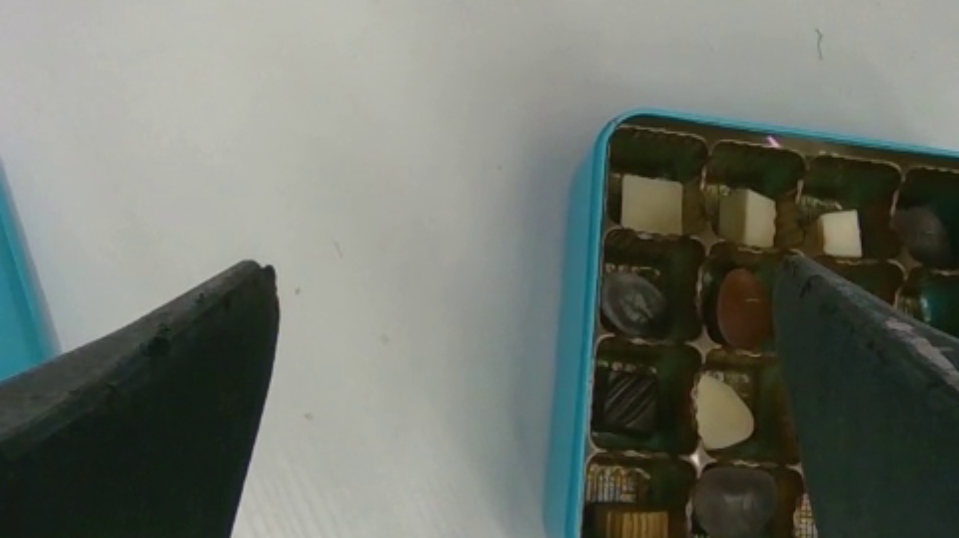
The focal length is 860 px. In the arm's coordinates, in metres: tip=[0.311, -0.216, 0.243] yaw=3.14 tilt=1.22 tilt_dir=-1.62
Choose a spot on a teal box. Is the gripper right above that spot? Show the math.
Teal box: pixel (629, 535)
Going straight down, the gripper lands at: (467, 388)
Offset right in the image ≈ 0.061 m
Offset up in the image ≈ -0.057 m
Image right, in the arm's axes = (cos(yaw), sin(yaw)) = (cos(3.14), sin(3.14)) = (-1.000, 0.002)
Image up, in the arm's axes = (-sin(yaw), cos(yaw)) = (-0.002, -1.000)
Move = offset right × image right + offset up × image up = 0.061 × (-1.000, 0.002) + (-0.057) × (-0.002, -1.000) = (-0.061, 0.057) m
Target = tip + move = (0.311, -0.216) + (-0.061, 0.057) = (0.250, -0.159) m
Distance to move = √((-0.061)² + 0.057²) = 0.083 m
Lined up (within 0.02 m)? 0.083 ≥ 0.02, so no
